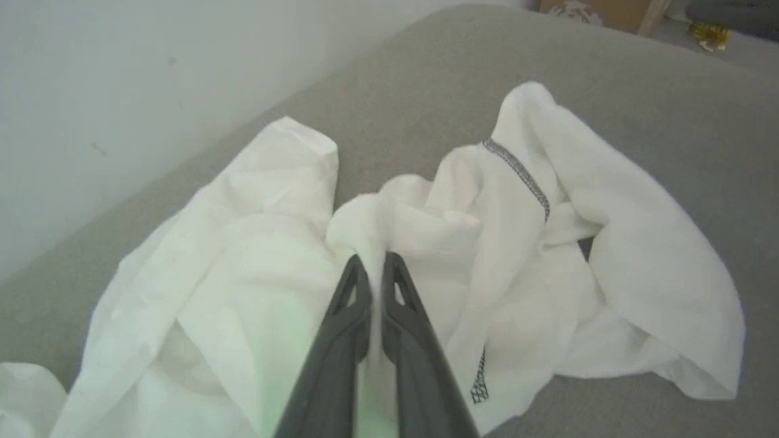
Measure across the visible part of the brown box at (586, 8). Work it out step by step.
Physical size ≈ 29.2 cm
Edges: (540, 8), (666, 8)
Size in the image = 666 - 540 = 126 px
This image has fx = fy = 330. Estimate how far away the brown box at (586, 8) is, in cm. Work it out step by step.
Depth = focal length * physical size / size in the image = 330 * 29.2 / 126 = 76.5 cm
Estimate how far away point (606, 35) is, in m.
0.355
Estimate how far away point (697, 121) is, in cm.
26.0
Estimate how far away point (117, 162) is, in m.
0.400
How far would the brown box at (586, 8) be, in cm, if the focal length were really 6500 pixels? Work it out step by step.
Depth = focal length * physical size / size in the image = 6500 * 29.2 / 126 = 1506.3 cm
